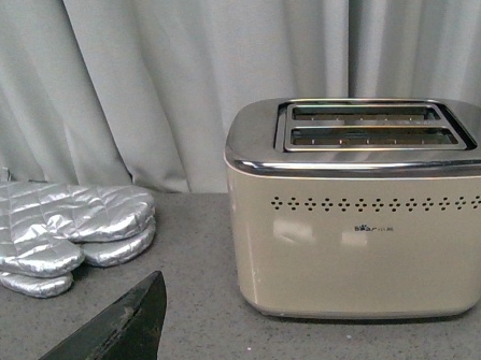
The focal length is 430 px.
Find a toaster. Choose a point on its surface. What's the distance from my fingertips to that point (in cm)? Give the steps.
Where the fingertips would meet: at (333, 282), depth ≈ 10.0 cm
Toaster: at (371, 209), depth ≈ 33.7 cm
Forward = object depth − fingertip depth = 33.7 − 10.0 = 23.7 cm
Right of the fingertips ≈ 4.9 cm
Down from the fingertips ≈ -0.5 cm
Total distance = √(forward² + right² + down²) = √(23.7² + 4.9² + (-0.5)²) = 24.2 cm
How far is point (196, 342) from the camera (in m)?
0.40
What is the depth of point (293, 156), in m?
0.33
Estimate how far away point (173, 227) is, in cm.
55.5
